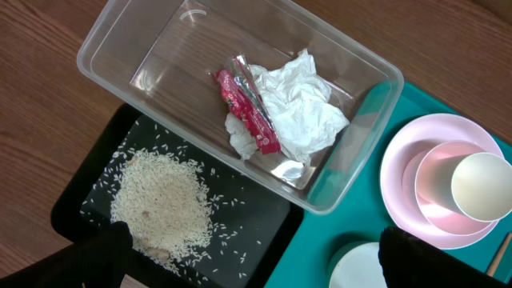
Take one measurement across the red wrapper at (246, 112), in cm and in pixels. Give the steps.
Real size ~ 12.5 cm
Opposite edges: (216, 73), (276, 151)
Size in the image = sqrt((276 - 216)**2 + (151 - 73)**2) = 98 px
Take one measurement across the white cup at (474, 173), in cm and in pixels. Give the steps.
Real size ~ 7.3 cm
Opposite edges: (459, 212), (483, 152)
Size in the image = sqrt((483 - 459)**2 + (212 - 152)**2) = 65 px
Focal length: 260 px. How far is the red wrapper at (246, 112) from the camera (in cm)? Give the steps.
Depth = focal length * real size / size in the image = 260 * 12.5 / 98 = 33.2 cm
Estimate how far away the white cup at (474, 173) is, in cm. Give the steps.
Depth = focal length * real size / size in the image = 260 * 7.3 / 65 = 29.2 cm
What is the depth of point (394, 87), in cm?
28.9
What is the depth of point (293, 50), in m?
0.369
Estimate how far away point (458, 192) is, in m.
0.284
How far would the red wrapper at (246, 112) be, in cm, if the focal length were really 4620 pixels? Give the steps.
Depth = focal length * real size / size in the image = 4620 * 12.5 / 98 = 589.3 cm
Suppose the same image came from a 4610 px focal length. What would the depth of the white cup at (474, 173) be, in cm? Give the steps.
Depth = focal length * real size / size in the image = 4610 * 7.3 / 65 = 517.7 cm
